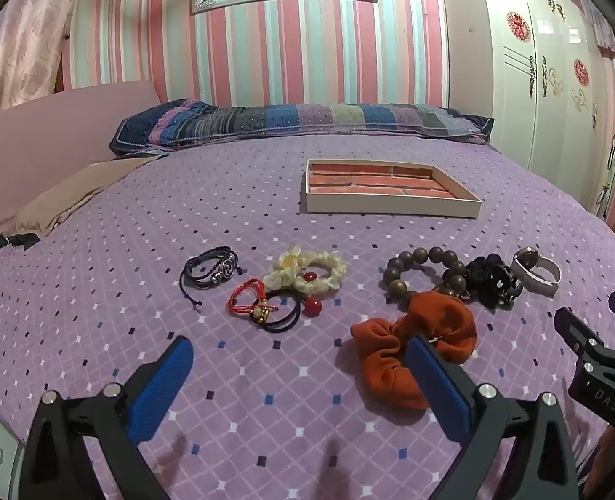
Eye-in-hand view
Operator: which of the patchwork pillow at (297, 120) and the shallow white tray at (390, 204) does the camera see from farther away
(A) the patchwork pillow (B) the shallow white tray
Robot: A
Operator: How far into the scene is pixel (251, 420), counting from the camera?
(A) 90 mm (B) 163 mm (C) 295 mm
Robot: B
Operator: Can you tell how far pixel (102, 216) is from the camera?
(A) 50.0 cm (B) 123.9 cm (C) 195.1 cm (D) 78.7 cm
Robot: A
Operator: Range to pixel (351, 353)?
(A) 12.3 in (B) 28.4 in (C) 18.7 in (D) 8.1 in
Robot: D
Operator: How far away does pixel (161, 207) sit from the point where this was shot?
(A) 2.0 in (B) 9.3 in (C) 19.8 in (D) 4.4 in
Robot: C
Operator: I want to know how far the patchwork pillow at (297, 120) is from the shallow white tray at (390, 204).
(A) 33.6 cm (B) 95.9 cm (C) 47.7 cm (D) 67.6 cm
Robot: B
